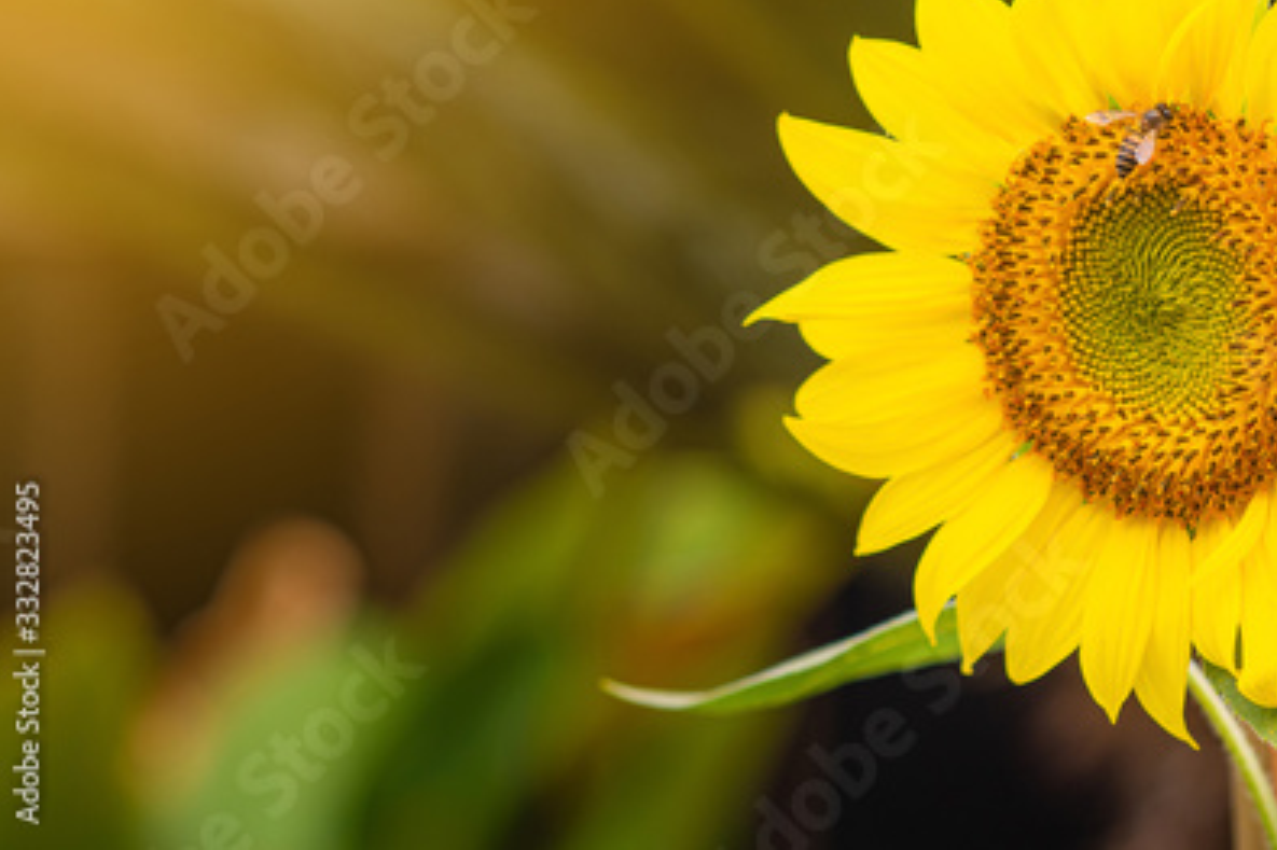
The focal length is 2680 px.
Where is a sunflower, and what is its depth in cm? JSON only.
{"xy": [1168, 302], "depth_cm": 46.0}
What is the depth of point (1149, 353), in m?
0.47
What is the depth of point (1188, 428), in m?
0.45
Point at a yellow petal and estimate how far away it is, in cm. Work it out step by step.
Position in the image: (1168, 635)
Edge pixels: (1165, 728), (1171, 525)
Size in pixels = √((1171 − 1165)² + (728 − 525)²) = 203 px
Real size ≈ 3.3 cm
Depth = focal length × real size ÷ size in pixels = 2680 × 3.3 ÷ 203 = 43.6 cm
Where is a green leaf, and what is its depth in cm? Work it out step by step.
Position in the image: (816, 670)
Edge pixels: (615, 696), (955, 635)
Size in pixels = √((955 − 615)² + (696 − 635)²) = 345 px
Real size ≈ 6.0 cm
Depth = focal length × real size ÷ size in pixels = 2680 × 6.0 ÷ 345 = 46.6 cm
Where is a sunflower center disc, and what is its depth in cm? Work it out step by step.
Position in the image: (1165, 311)
Edge pixels: (1113, 121), (1220, 515)
Size in pixels = √((1220 − 1113)² + (515 − 121)²) = 408 px
Real size ≈ 7.0 cm
Depth = focal length × real size ÷ size in pixels = 2680 × 7.0 ÷ 408 = 46.0 cm
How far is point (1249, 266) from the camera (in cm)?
45.1
